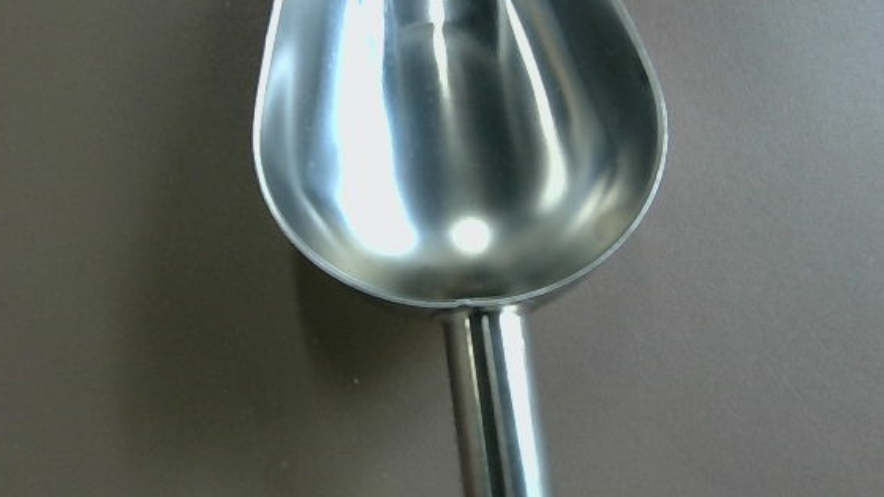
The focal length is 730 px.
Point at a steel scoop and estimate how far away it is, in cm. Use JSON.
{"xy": [460, 110], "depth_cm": 18.0}
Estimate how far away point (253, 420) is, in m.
0.197
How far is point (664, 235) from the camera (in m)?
0.207
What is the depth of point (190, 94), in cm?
22.1
